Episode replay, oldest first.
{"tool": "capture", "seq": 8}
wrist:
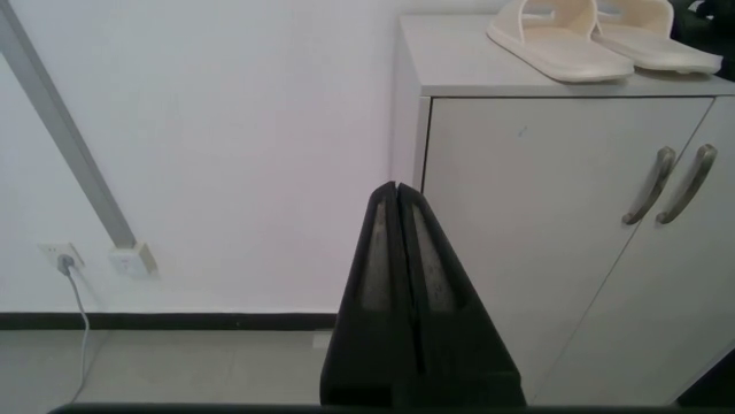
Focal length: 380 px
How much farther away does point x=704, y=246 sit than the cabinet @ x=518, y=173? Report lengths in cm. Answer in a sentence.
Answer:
My estimate is 6.0 cm.
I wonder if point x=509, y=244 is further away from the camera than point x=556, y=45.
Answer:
yes
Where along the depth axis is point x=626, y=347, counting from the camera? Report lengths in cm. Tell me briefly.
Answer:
About 49.1 cm from the camera.
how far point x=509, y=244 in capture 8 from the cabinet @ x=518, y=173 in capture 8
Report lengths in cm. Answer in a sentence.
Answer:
It comes to 8.5 cm.
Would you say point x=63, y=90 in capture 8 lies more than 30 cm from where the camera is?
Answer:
yes
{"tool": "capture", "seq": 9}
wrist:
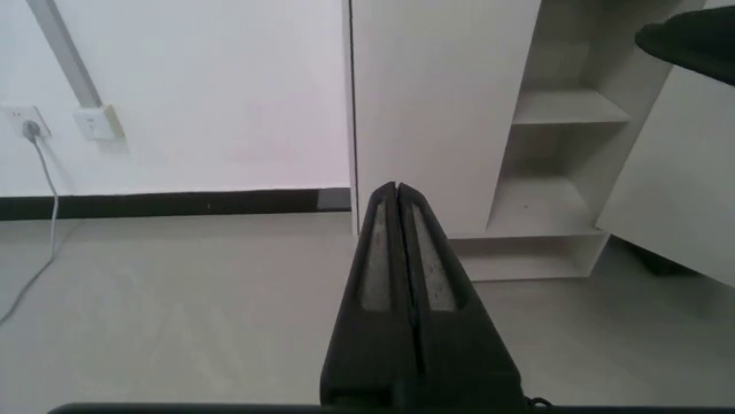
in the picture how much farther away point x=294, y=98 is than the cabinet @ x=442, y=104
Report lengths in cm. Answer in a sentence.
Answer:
I'd say 22.0 cm.
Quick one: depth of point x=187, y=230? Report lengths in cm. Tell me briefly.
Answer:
Around 80.4 cm.
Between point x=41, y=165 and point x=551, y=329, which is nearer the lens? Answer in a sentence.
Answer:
That would be point x=551, y=329.
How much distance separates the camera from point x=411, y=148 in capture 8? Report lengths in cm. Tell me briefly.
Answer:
32.7 cm or so.
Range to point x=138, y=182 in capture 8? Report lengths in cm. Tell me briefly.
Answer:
Somewhere near 61.2 cm.
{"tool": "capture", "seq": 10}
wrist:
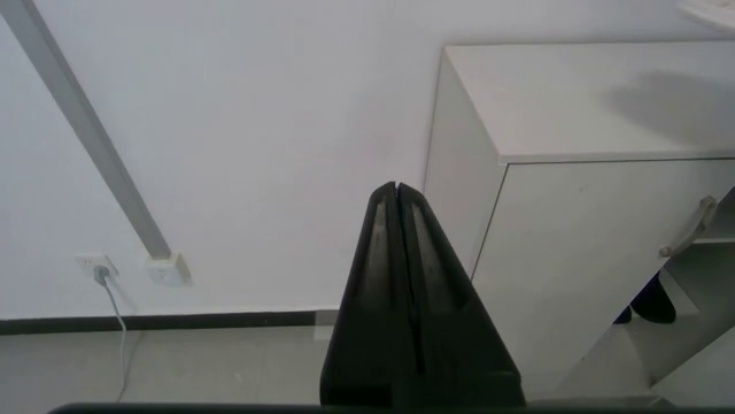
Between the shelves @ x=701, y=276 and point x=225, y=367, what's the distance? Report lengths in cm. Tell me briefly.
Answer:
Around 88.7 cm, point to point.
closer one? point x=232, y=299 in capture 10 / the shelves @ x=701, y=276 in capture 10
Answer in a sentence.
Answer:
Pretty sure it's the shelves @ x=701, y=276 in capture 10.
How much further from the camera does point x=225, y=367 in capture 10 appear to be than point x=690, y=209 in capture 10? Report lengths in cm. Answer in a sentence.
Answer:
The gap is 45.2 cm.
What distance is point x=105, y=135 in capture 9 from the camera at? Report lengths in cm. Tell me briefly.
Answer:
Looks like 71.7 cm.
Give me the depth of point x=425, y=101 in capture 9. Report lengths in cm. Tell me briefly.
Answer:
Close to 48.7 cm.
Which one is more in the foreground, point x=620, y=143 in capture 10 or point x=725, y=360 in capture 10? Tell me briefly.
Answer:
Should be point x=620, y=143 in capture 10.
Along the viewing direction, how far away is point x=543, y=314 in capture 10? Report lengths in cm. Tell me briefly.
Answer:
Close to 47.4 cm.
